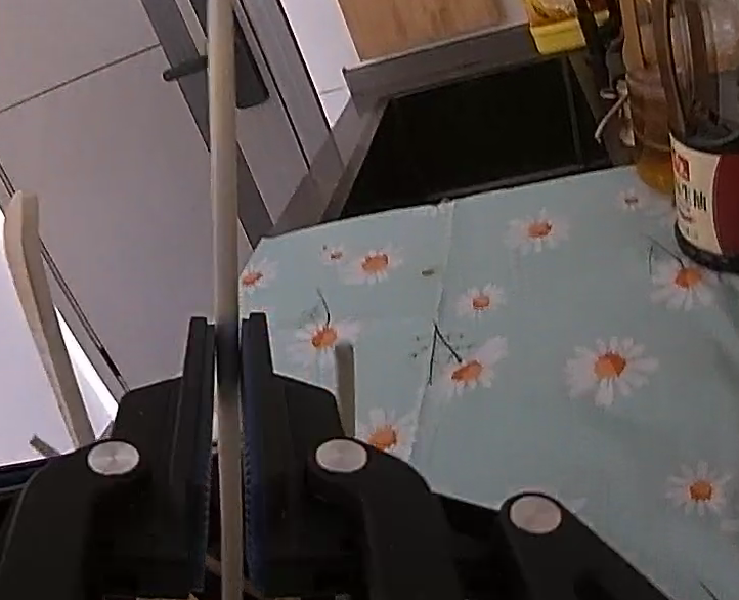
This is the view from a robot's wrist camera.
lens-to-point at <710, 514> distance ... 27.7 cm
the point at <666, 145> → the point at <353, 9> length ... 65.8 cm
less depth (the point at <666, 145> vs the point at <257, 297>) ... the point at <666, 145>
